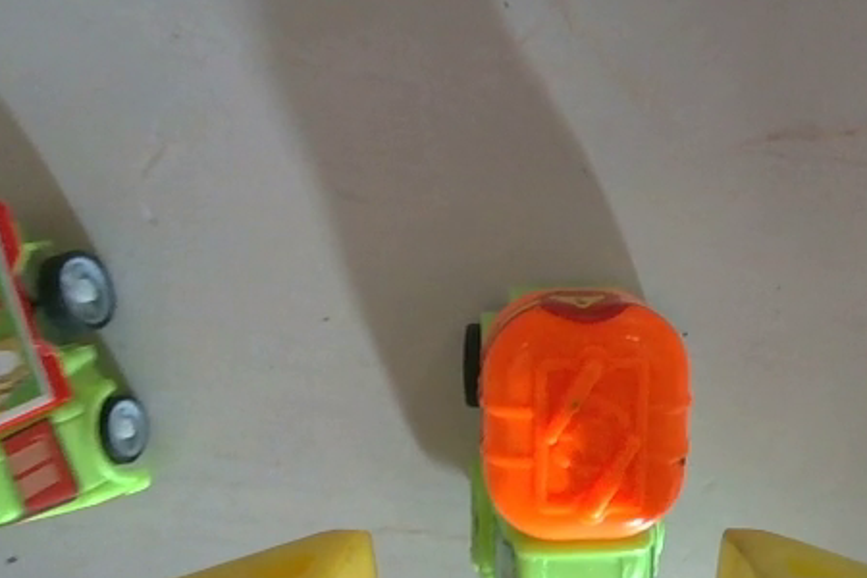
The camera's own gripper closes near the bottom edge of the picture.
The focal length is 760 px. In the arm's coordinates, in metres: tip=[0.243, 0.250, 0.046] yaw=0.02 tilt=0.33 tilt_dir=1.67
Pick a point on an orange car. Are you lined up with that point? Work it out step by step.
Orange car: pixel (577, 424)
Going straight down, the gripper lands at: (548, 563)
Error right in the image ≈ 0.003 m
Error up in the image ≈ 0.020 m
Image right, in the arm's axes = (cos(yaw), sin(yaw)) = (cos(0.02), sin(0.02)) = (1.000, 0.020)
Image up, in the arm's axes = (-sin(yaw), cos(yaw)) = (-0.020, 1.000)
Move = error right × image right + error up × image up = 0.003 × (1.000, 0.020) + 0.020 × (-0.020, 1.000) = (0.003, 0.020) m
New position = tip + move = (0.243, 0.250) + (0.003, 0.020) = (0.246, 0.270) m
Distance to move = √(0.003² + 0.020²) = 0.02022 m
Lined up (within 0.02 m)? 0.02022 ≥ 0.02, so no
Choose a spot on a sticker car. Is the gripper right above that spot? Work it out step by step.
Sticker car: pixel (2, 367)
Going straight down, the gripper lands at: (548, 563)
Error right in the image ≈ -0.073 m
Error up in the image ≈ 0.023 m
Image right, in the arm's axes = (cos(yaw), sin(yaw)) = (cos(0.02), sin(0.02)) = (1.000, 0.020)
Image up, in the arm's axes = (-sin(yaw), cos(yaw)) = (-0.020, 1.000)
Move = error right × image right + error up × image up = -0.073 × (1.000, 0.020) + 0.023 × (-0.020, 1.000) = (-0.073, 0.022) m
New position = tip + move = (0.243, 0.250) + (-0.073, 0.022) = (0.170, 0.272) m
Distance to move = √((-0.073)² + 0.022²) = 0.076 m
Lined up (within 0.02 m)? 0.076 ≥ 0.02, so no
